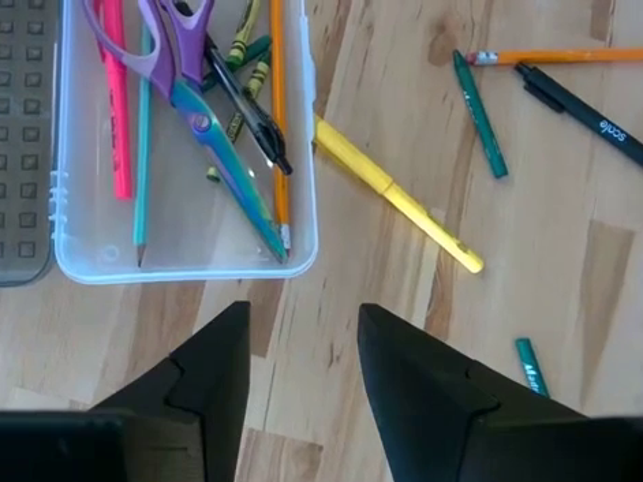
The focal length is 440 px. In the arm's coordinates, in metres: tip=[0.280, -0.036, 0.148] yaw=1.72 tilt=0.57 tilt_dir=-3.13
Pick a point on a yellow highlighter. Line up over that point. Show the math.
Yellow highlighter: pixel (399, 198)
Where the gripper would land: (268, 337)
Gap right in the image ~ 0.076 m
Gap up in the image ~ 0.080 m
Image right, in the arm's axes = (cos(yaw), sin(yaw)) = (cos(1.72), sin(1.72)) = (-0.149, 0.989)
Image up, in the arm's axes = (-sin(yaw), cos(yaw)) = (-0.989, -0.149)
Move = gap right * image right + gap up * image up = 0.076 * (-0.149, 0.989) + 0.080 * (-0.989, -0.149) = (-0.090, 0.063) m
New position = tip + move = (0.280, -0.036) + (-0.090, 0.063) = (0.190, 0.027) m
Distance to move = sqrt((-0.090)**2 + 0.063**2) = 0.110 m
Lined up already (within 0.02 m)? 0.110 >= 0.02, so no
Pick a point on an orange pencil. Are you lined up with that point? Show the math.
Orange pencil: pixel (281, 122)
Where the gripper would land: (268, 337)
Gap right in the image ~ 0.007 m
Gap up in the image ~ 0.127 m
Image right, in the arm's axes = (cos(yaw), sin(yaw)) = (cos(1.72), sin(1.72)) = (-0.149, 0.989)
Image up, in the arm's axes = (-sin(yaw), cos(yaw)) = (-0.989, -0.149)
Move = gap right * image right + gap up * image up = 0.007 * (-0.149, 0.989) + 0.127 * (-0.989, -0.149) = (-0.127, -0.012) m
New position = tip + move = (0.280, -0.036) + (-0.127, -0.012) = (0.153, -0.048) m
Distance to move = sqrt((-0.127)**2 + (-0.012)**2) = 0.128 m
Lined up (within 0.02 m)? 0.128 >= 0.02, so no
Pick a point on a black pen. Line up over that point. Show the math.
Black pen: pixel (610, 130)
Where the gripper would land: (268, 337)
Gap right in the image ~ 0.218 m
Gap up in the image ~ 0.129 m
Image right, in the arm's axes = (cos(yaw), sin(yaw)) = (cos(1.72), sin(1.72)) = (-0.149, 0.989)
Image up, in the arm's axes = (-sin(yaw), cos(yaw)) = (-0.989, -0.149)
Move = gap right * image right + gap up * image up = 0.218 * (-0.149, 0.989) + 0.129 * (-0.989, -0.149) = (-0.160, 0.196) m
New position = tip + move = (0.280, -0.036) + (-0.160, 0.196) = (0.120, 0.160) m
Distance to move = sqrt((-0.160)**2 + 0.196**2) = 0.253 m
Lined up already (within 0.02 m)? 0.253 >= 0.02, so no
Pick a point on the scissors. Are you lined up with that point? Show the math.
Scissors: pixel (190, 109)
Where the gripper would land: (268, 337)
Gap right in the image ~ -0.047 m
Gap up in the image ~ 0.125 m
Image right, in the arm's axes = (cos(yaw), sin(yaw)) = (cos(1.72), sin(1.72)) = (-0.149, 0.989)
Image up, in the arm's axes = (-sin(yaw), cos(yaw)) = (-0.989, -0.149)
Move = gap right * image right + gap up * image up = -0.047 * (-0.149, 0.989) + 0.125 * (-0.989, -0.149) = (-0.117, -0.065) m
New position = tip + move = (0.280, -0.036) + (-0.117, -0.065) = (0.163, -0.101) m
Distance to move = sqrt((-0.117)**2 + (-0.065)**2) = 0.134 m
Lined up (within 0.02 m)? 0.134 >= 0.02, so no
